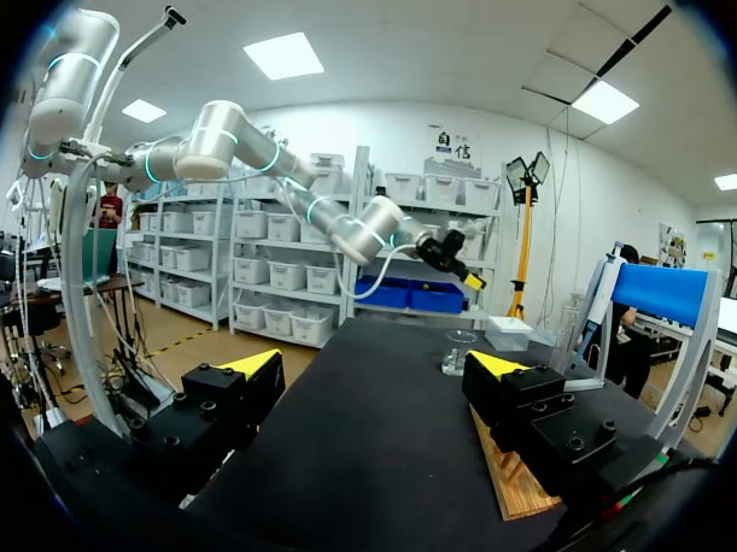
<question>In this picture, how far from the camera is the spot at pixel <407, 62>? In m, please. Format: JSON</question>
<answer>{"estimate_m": 1.61}</answer>
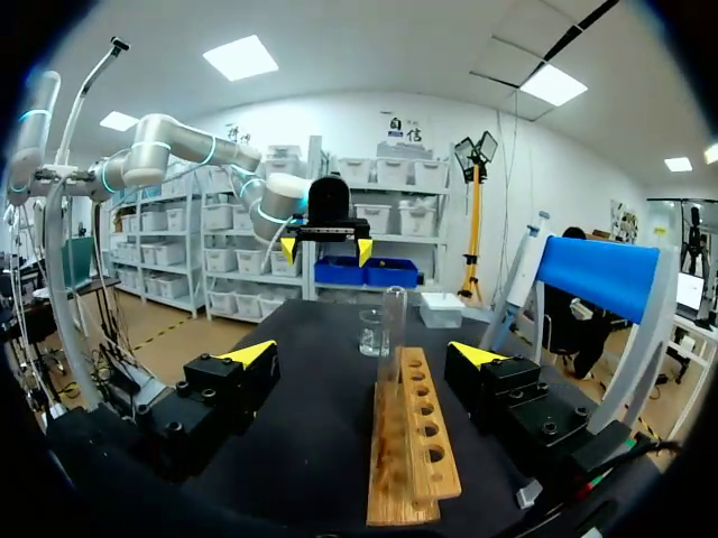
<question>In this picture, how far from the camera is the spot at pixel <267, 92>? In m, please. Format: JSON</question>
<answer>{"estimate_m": 2.12}</answer>
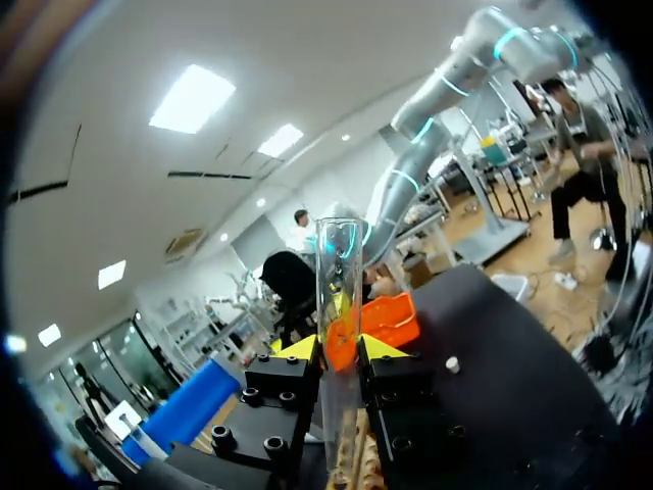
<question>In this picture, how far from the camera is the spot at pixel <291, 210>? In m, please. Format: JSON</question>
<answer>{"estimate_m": 5.51}</answer>
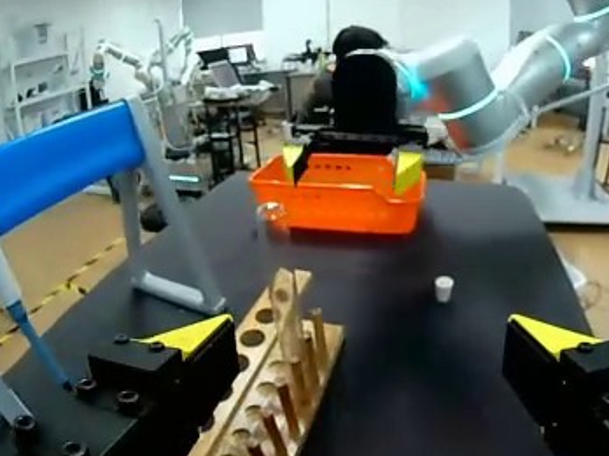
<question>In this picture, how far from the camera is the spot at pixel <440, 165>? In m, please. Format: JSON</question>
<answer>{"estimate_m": 2.29}</answer>
